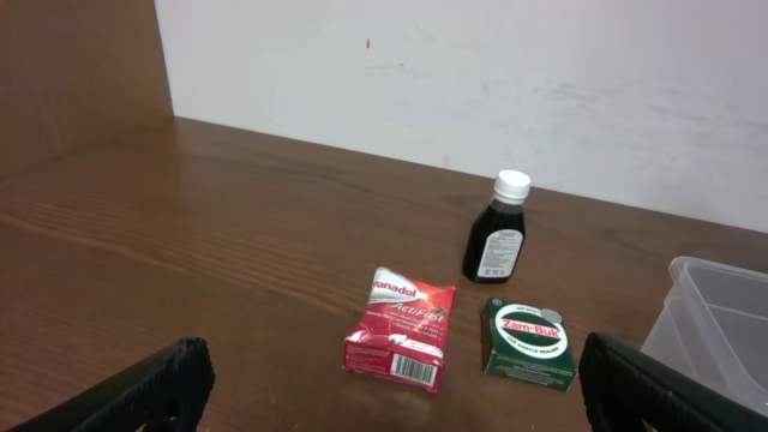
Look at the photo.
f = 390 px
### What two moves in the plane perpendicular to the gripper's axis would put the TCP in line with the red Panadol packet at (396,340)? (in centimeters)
Right by 0.7 centimeters / down by 12.2 centimeters.

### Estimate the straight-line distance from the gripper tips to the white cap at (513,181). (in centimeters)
27.1 centimeters.

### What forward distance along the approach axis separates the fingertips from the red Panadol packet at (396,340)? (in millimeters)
132 millimeters.

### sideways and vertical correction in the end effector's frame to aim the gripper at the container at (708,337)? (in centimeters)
Right by 18.1 centimeters / down by 8.4 centimeters.

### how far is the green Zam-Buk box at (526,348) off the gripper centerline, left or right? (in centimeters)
Right by 10.3 centimeters.

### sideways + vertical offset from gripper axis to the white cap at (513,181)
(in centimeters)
Right by 10.8 centimeters / down by 4.9 centimeters.

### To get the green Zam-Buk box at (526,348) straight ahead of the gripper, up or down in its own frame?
Down.

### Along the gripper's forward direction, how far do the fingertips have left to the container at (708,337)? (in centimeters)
9.4 centimeters.

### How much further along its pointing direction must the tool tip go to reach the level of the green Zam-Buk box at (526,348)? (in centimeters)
14.4 centimeters.

